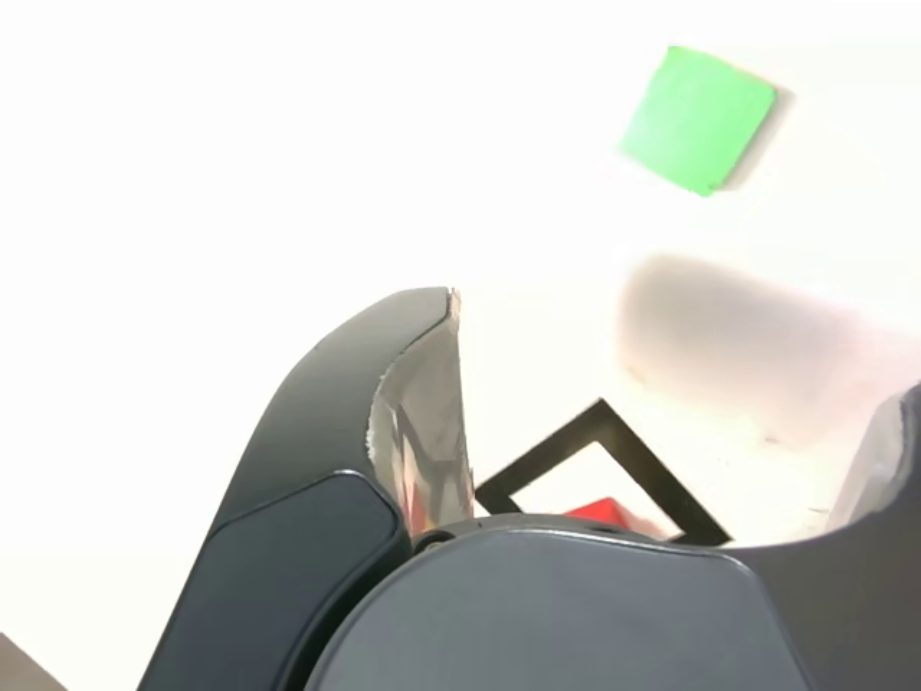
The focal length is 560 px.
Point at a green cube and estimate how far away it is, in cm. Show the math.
Location: (697, 118)
Opposite edges: (645, 95), (746, 145)
Span in pixels = √((746 − 645)² + (145 − 95)²) = 113 px
Real span ≈ 3.9 cm
Depth = focal length × real span ÷ span in pixels = 560 × 3.9 ÷ 113 = 19.3 cm
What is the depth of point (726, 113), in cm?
19.4
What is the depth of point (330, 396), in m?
0.086
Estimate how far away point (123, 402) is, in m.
0.360
